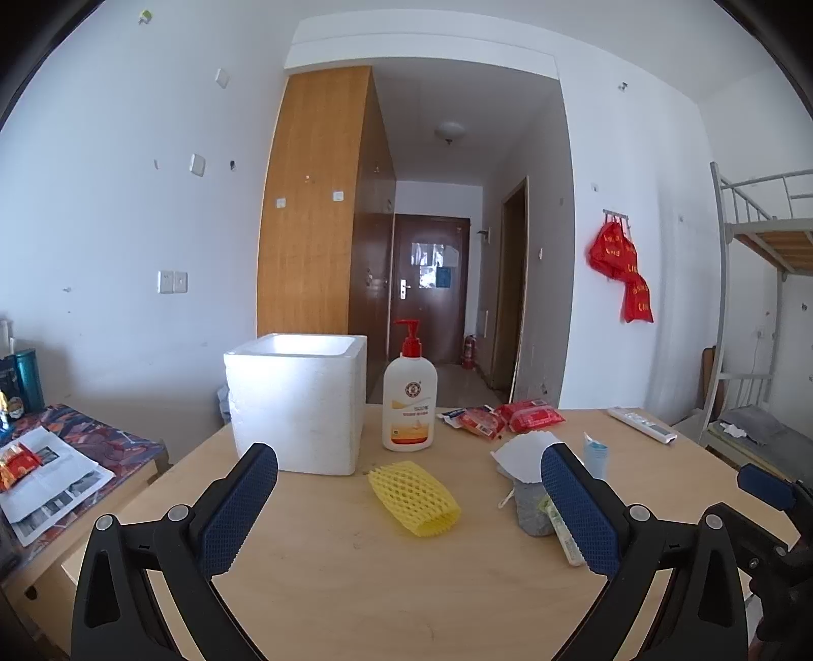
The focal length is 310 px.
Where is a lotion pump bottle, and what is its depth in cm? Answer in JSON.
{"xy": [409, 407], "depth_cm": 44.2}
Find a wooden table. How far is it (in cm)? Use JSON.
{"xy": [325, 570], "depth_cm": 22.4}
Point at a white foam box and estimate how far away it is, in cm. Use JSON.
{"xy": [298, 402], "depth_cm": 35.6}
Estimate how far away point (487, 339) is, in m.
3.52
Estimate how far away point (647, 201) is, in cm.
139.9
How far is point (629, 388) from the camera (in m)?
1.65
